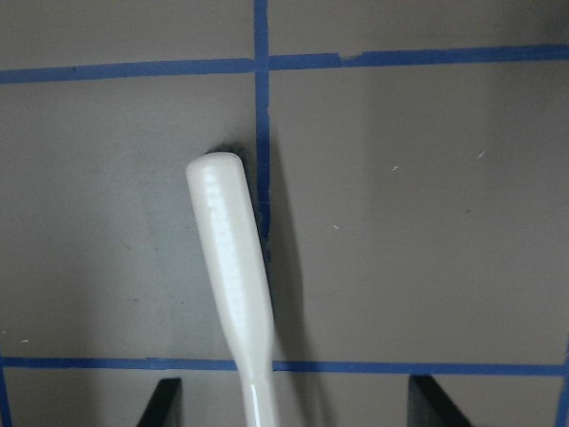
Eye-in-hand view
How far is it from the fingertips to the white brush at (215, 176)?
That's about 162 mm.
